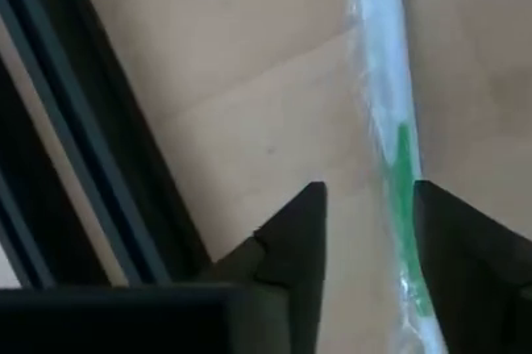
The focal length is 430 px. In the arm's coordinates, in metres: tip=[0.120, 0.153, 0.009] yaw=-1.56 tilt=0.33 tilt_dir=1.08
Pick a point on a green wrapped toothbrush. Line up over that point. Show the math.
Green wrapped toothbrush: at (383, 104)
Spot straight below the gripper: (381, 170)
Offset right in the picture ≈ 0.000 m
Offset up in the picture ≈ 0.020 m
Picture right, in the arm's axes = (cos(yaw), sin(yaw)) = (cos(-1.56), sin(-1.56)) = (0.011, -1.000)
Picture up, in the arm's axes = (-sin(yaw), cos(yaw)) = (1.000, 0.011)
Move = offset right × picture right + offset up × picture up = 0.000 × (0.011, -1.000) + 0.020 × (1.000, 0.011) = (0.020, 0.000) m
New position = tip + move = (0.120, 0.153) + (0.020, 0.000) = (0.140, 0.153) m
Length of the move = √(0.020² + 0.000²) = 0.02000 m
Lined up to begin with (within 0.02 m)? 0.02000 ≥ 0.02, so no
